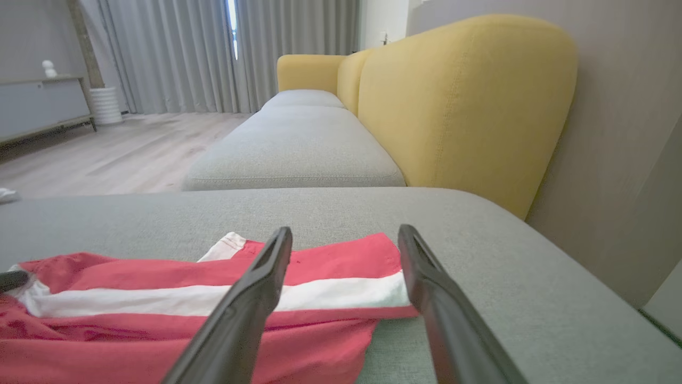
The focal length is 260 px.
The camera is separated from point column 569, row 202 by 0.584 m.
The range from the camera to point column 211, row 49 is 3.092 m.
From the lens, point column 547, row 136 is about 0.571 m away.
Between point column 92, row 363 and point column 431, row 138, the greater distance from the camera belongs to point column 431, row 138.
The camera depth at point column 175, row 314 is 0.171 m.
Point column 106, row 150 is at a depth of 1.891 m.
The segment joining point column 175, row 314 and point column 569, row 202 has a length of 0.760 m.
